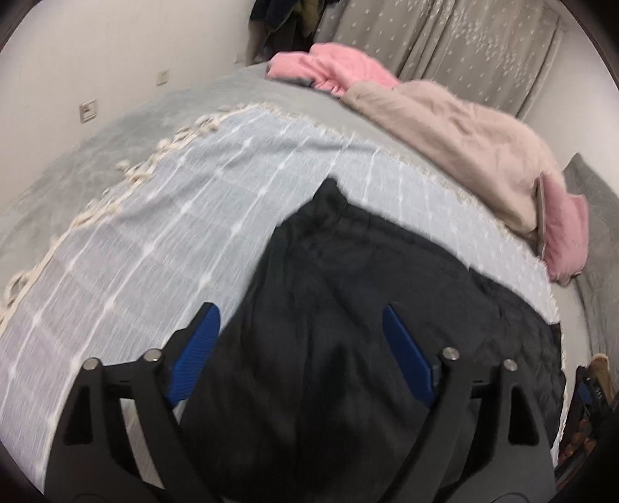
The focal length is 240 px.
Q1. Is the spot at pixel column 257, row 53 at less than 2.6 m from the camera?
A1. Yes

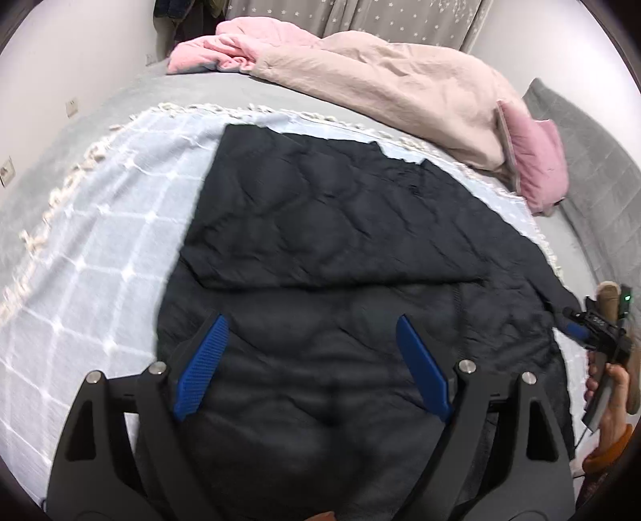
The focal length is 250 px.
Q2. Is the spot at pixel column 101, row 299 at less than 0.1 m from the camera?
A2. No

